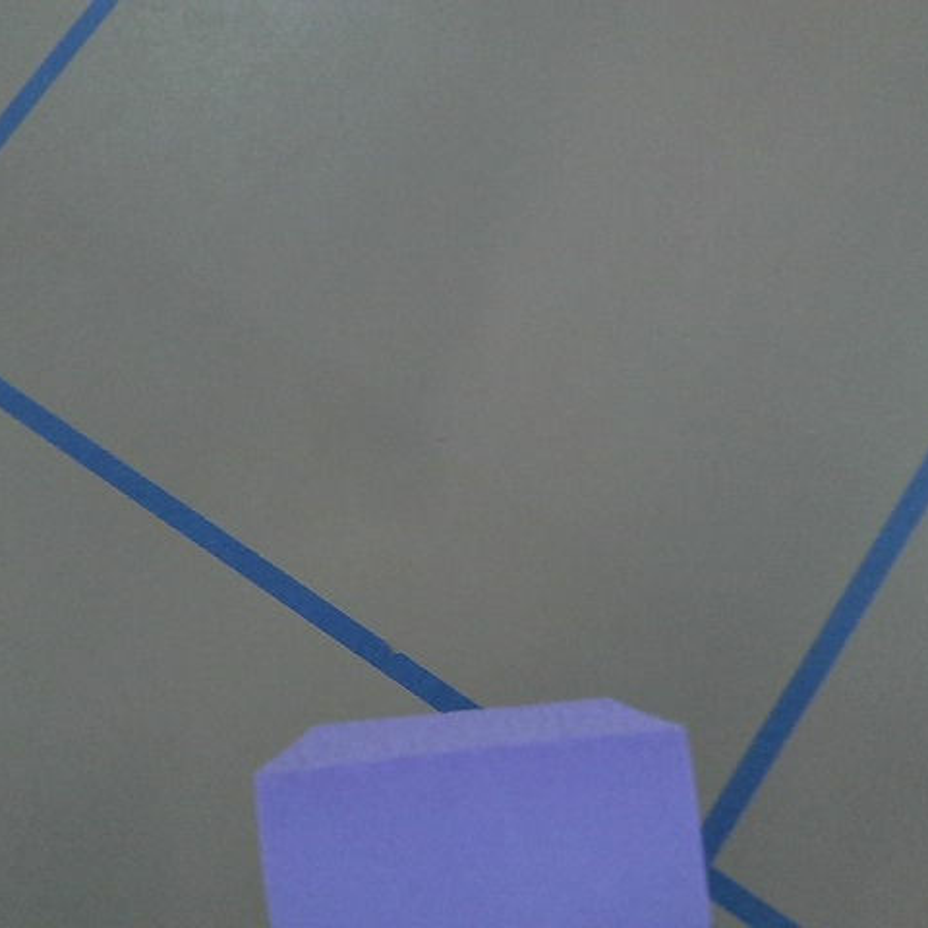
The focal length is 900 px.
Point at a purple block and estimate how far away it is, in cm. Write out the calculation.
Location: (532, 816)
Edge pixels: (258, 813), (696, 813)
Span in the image = 696 - 258 = 438 px
True span ~ 5.9 cm
Depth = focal length * true span / span in the image = 900 * 5.9 / 438 = 12.1 cm
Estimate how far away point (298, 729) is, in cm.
33.5
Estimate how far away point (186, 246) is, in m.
0.374
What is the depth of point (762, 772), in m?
0.325
